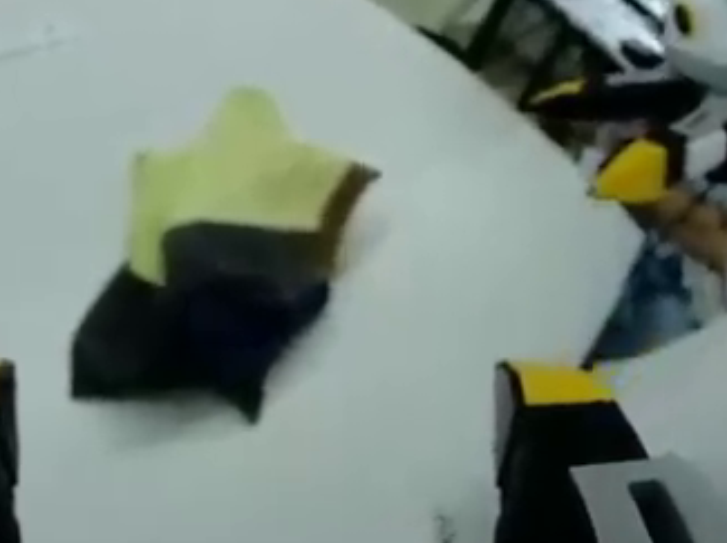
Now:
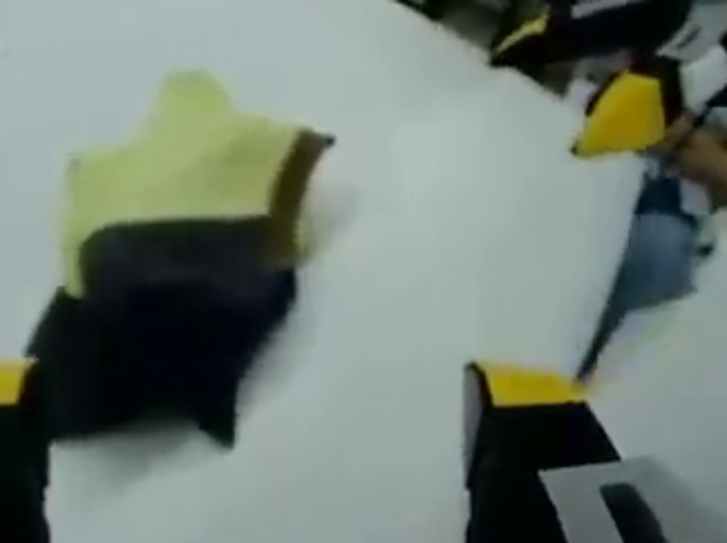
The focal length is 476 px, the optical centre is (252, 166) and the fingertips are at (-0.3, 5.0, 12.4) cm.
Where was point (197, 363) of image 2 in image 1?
[235, 348]
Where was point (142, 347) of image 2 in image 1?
[201, 328]
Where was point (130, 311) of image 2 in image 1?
[192, 297]
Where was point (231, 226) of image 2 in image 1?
[285, 237]
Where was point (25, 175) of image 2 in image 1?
[91, 161]
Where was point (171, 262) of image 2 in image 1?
[239, 261]
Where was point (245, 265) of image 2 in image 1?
[292, 272]
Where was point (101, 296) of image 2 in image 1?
[177, 283]
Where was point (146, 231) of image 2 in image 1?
[215, 230]
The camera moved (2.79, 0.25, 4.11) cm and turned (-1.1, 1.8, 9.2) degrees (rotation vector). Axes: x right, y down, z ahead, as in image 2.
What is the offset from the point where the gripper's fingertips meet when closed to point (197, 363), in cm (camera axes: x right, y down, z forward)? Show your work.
Same point in image 1: (235, 348)
Lens distortion: too large to triangulate
Estimated depth ≈ 21.9 cm
Right of the camera ≈ -2.7 cm
Down from the camera ≈ 9.7 cm
Offset = (right, down, depth) - fingertips = (-2.7, 9.7, 21.9) - (-0.3, 5.0, 12.4) = (-2.4, 4.7, 9.5) cm
Between the fingers? no
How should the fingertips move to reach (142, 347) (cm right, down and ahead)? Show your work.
Same point in image 1: (201, 328)
Lens distortion: too large to triangulate
Estimated depth ≈ 18.9 cm
Right of the camera ≈ -4.7 cm
Down from the camera ≈ 7.7 cm
Offset = (right, down, depth) - fingertips = (-4.7, 7.7, 18.9) - (-0.3, 5.0, 12.4) = (-4.4, 2.7, 6.5) cm
Between the fingers? no
